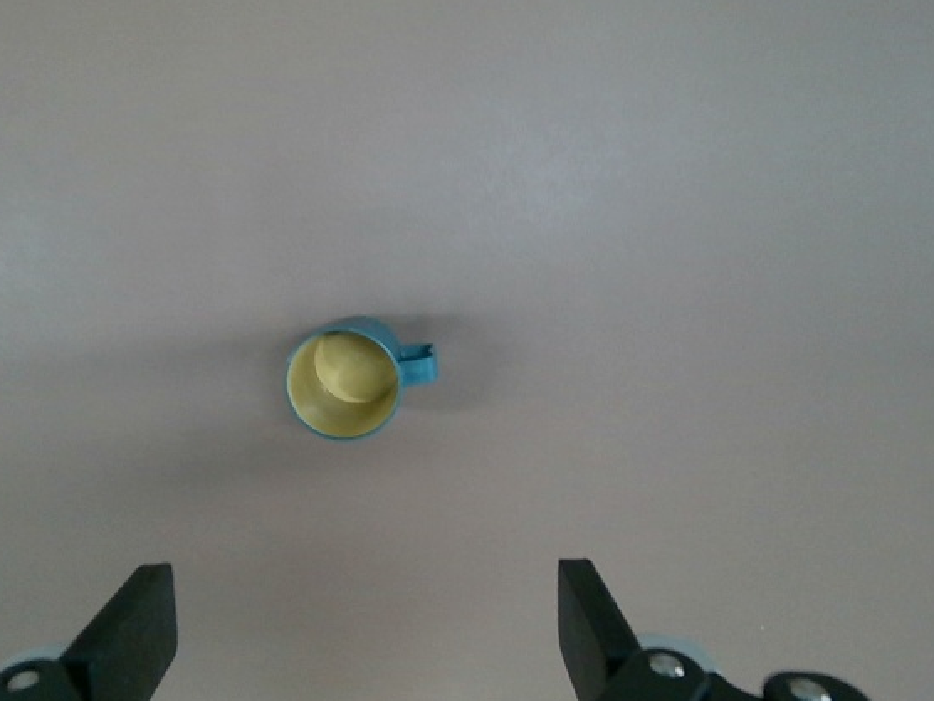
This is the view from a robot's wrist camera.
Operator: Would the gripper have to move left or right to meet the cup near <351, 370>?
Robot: left
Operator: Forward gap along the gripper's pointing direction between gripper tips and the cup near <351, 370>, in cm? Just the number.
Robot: 37.8
